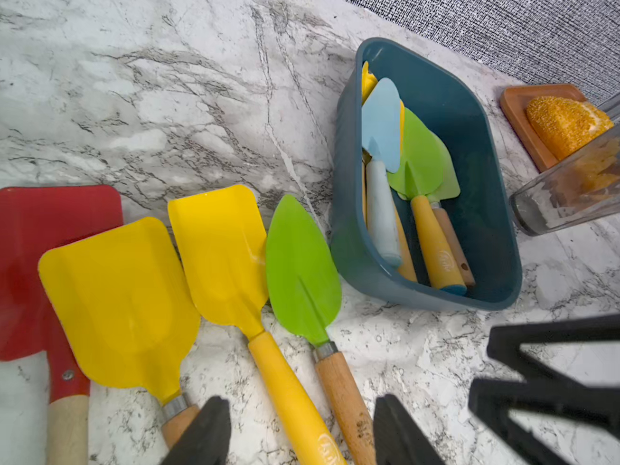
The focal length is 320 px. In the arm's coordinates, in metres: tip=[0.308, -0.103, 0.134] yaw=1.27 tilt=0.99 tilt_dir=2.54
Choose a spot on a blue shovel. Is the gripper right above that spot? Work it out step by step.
Blue shovel: pixel (382, 121)
Going straight down, the gripper lands at: (214, 402)
Offset right in the picture ≈ 0.132 m
Offset up in the picture ≈ 0.233 m
Picture right, in the arm's axes = (cos(yaw), sin(yaw)) = (cos(1.27), sin(1.27)) = (0.296, 0.955)
Picture up, in the arm's axes = (-sin(yaw), cos(yaw)) = (-0.955, 0.296)
Move = offset right * picture right + offset up * picture up = 0.132 * (0.296, 0.955) + 0.233 * (-0.955, 0.296) = (-0.183, 0.195) m
Target = tip + move = (0.308, -0.103) + (-0.183, 0.195) = (0.125, 0.092) m
Distance to move = sqrt((-0.183)^2 + 0.195^2) = 0.267 m
Lined up (within 0.02 m)? 0.267 >= 0.02, so no
